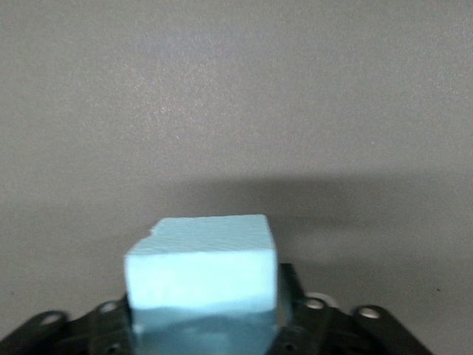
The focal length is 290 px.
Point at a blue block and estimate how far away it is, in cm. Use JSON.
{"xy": [201, 276], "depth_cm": 10.8}
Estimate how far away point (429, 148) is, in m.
0.16
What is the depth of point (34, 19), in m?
0.15
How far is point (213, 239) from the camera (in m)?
0.12
